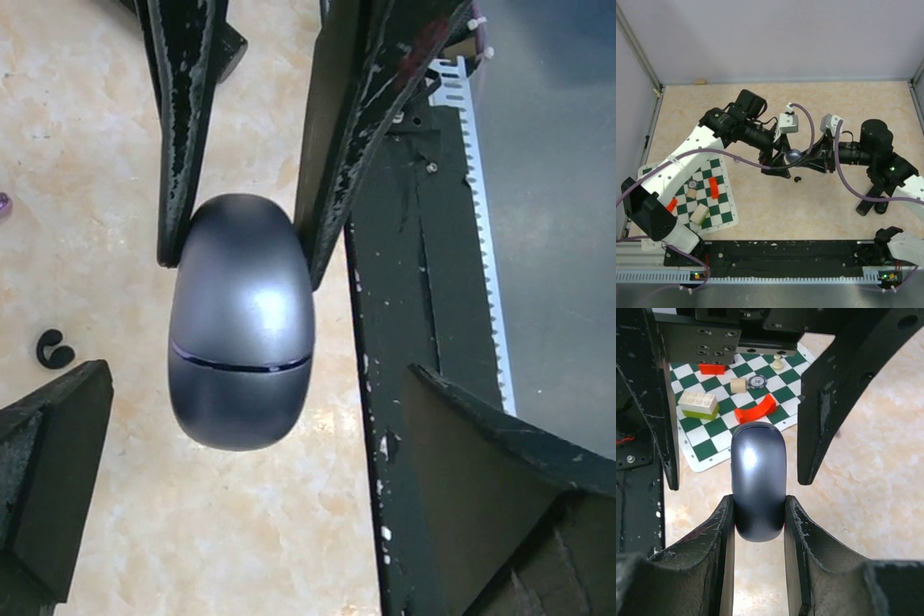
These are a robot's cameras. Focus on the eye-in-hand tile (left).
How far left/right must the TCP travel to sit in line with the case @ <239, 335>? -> 0.2 centimetres left.
